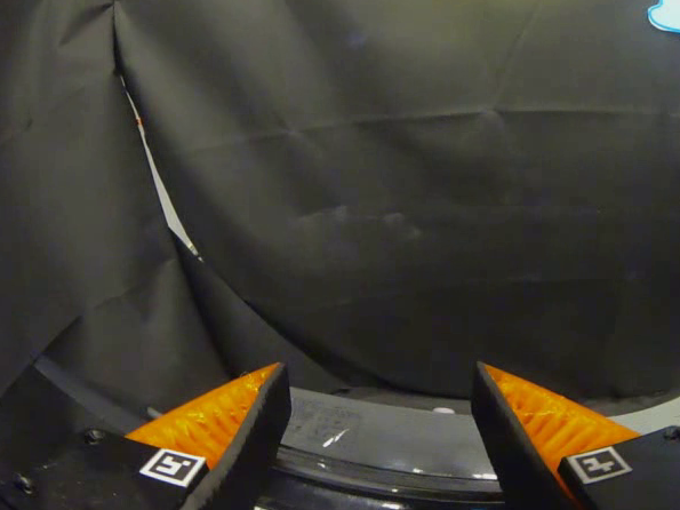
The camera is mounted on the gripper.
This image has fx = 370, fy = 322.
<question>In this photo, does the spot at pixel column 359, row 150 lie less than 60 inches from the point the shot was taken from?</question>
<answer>Yes.</answer>
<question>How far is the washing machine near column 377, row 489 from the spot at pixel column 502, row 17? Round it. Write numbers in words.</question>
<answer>Twenty-seven inches.</answer>
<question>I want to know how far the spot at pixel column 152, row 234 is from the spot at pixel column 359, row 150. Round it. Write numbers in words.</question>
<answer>Sixteen inches.</answer>
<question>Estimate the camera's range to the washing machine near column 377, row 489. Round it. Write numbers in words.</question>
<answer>Ten inches.</answer>
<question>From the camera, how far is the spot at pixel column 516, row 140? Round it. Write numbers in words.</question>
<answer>Twenty-one inches.</answer>
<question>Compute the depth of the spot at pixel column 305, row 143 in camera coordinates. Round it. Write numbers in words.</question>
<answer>Twenty-four inches.</answer>
